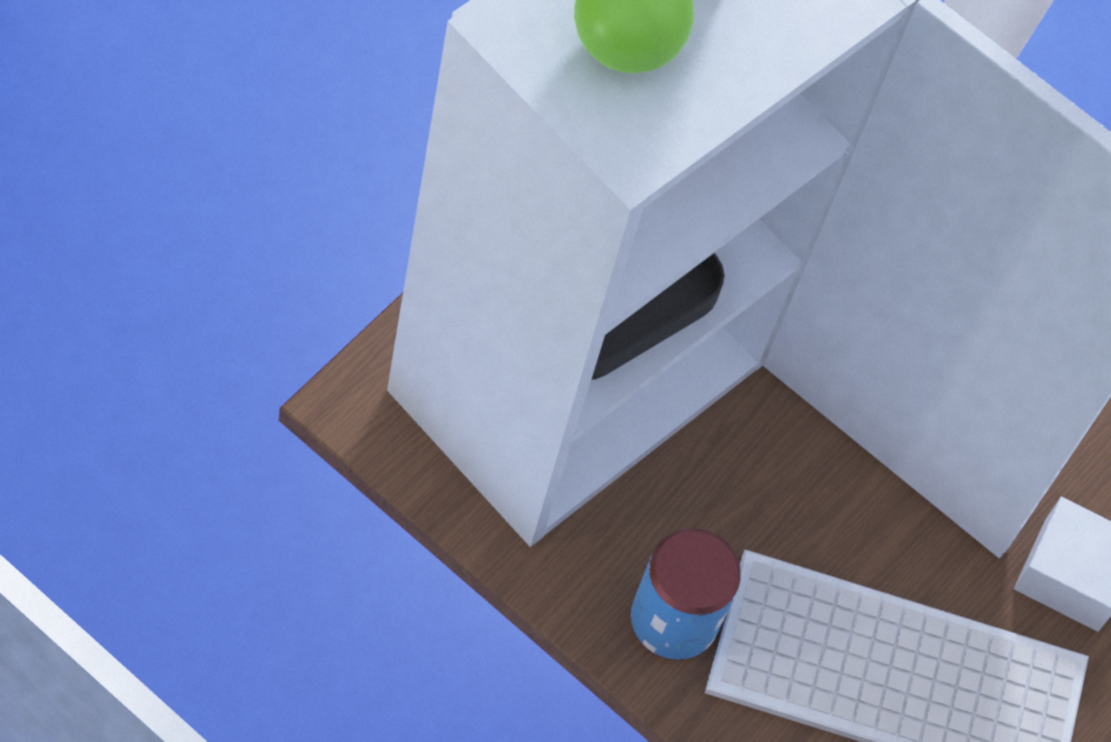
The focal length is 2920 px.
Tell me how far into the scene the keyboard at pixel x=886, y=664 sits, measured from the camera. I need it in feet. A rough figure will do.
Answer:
I'd say 8 feet.
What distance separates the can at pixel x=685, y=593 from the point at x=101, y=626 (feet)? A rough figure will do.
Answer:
My estimate is 4 feet.
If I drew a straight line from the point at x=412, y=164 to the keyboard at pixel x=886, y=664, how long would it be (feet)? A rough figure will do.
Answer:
Around 5 feet, point to point.
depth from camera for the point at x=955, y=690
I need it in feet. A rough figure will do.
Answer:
Close to 8 feet.
